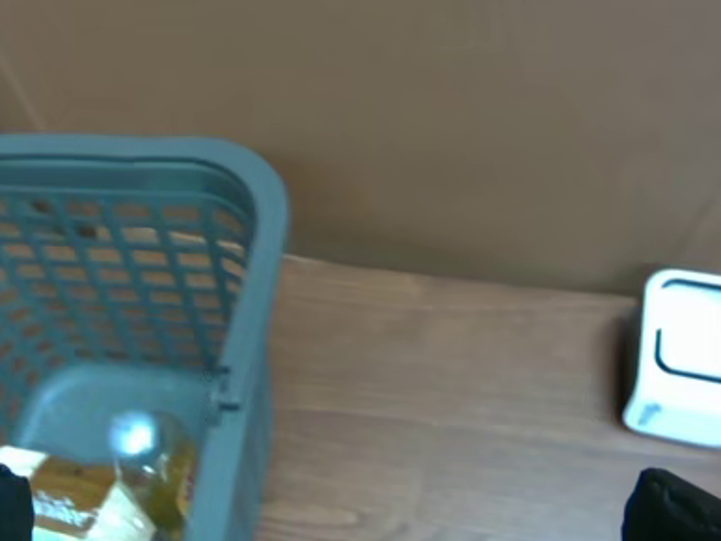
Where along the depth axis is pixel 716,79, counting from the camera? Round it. Around 44cm
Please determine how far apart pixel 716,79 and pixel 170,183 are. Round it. Around 38cm
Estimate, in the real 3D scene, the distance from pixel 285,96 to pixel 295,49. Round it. Around 5cm
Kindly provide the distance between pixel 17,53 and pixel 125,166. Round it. Around 28cm
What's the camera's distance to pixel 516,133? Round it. Around 50cm
